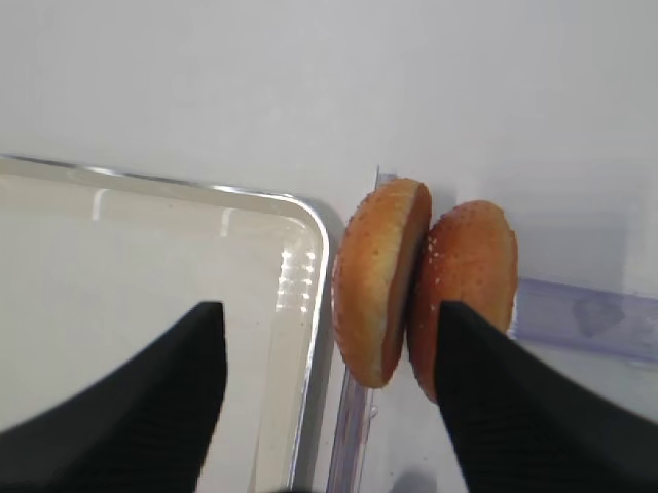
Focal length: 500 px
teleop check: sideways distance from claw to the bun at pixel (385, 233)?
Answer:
2.1 centimeters right
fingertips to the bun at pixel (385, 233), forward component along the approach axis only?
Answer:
6.8 centimeters
